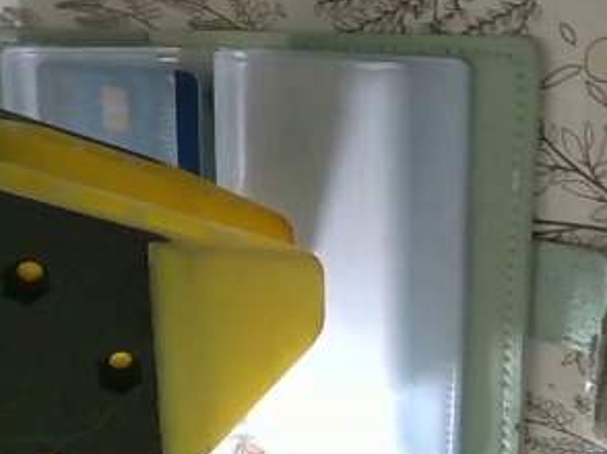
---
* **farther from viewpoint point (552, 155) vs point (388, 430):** point (388, 430)
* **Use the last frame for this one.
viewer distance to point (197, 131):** 8 inches
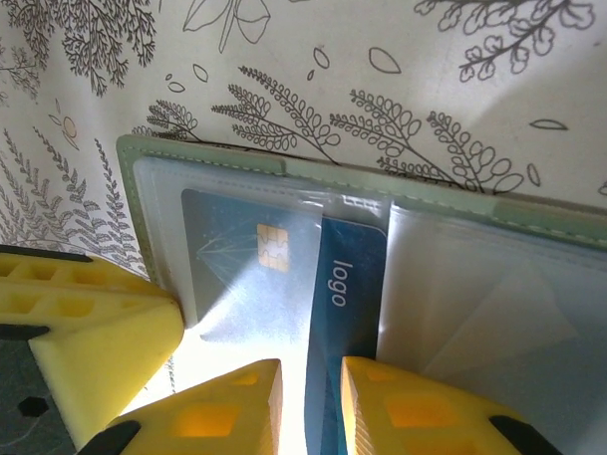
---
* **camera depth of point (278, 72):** 3 inches
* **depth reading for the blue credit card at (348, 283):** 3 inches
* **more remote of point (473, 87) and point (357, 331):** point (357, 331)
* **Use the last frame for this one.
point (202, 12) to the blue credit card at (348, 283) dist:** 3 inches
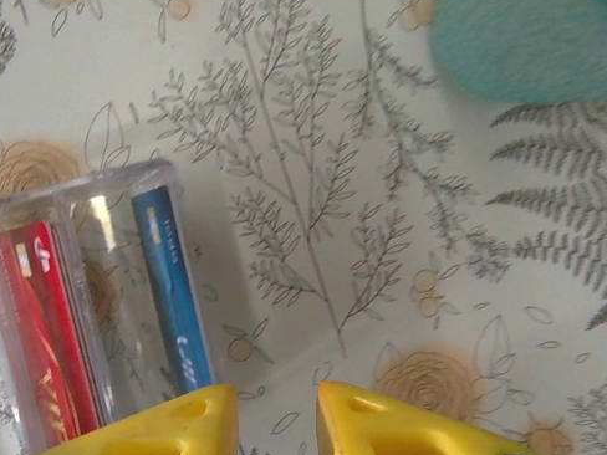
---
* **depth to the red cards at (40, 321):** 6 inches
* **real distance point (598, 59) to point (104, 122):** 6 inches
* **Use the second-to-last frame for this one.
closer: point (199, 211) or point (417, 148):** point (417, 148)
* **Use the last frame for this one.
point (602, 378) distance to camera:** 8 inches
